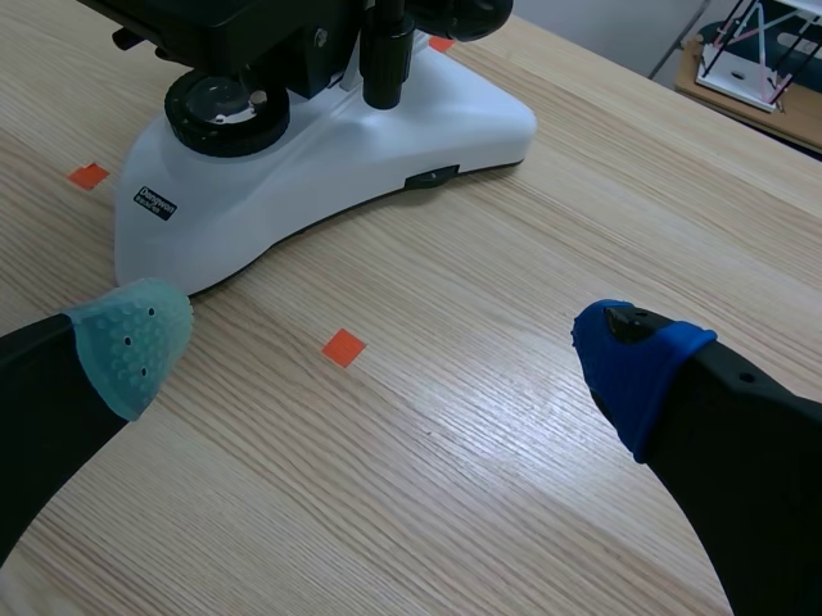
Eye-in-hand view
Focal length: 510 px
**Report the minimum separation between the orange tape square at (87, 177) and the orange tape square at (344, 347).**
0.19 m.

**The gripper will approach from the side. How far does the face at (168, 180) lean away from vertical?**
67 deg.

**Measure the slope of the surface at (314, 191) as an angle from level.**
87 deg.

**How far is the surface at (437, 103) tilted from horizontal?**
13 deg.

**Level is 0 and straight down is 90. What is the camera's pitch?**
61 deg.

